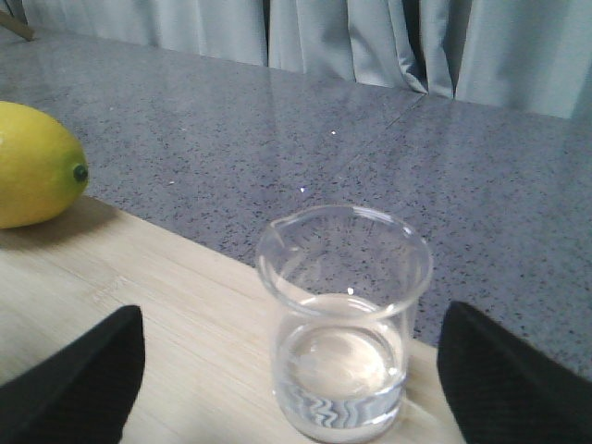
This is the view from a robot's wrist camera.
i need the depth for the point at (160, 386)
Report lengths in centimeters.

Approximately 16 cm.

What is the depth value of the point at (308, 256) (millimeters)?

Approximately 139 mm.

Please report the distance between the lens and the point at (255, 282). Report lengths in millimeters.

Approximately 205 mm.

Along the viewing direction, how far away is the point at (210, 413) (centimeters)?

Approximately 15 cm.

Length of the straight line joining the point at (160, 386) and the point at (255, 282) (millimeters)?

Approximately 61 mm.

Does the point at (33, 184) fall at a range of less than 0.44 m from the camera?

Yes.

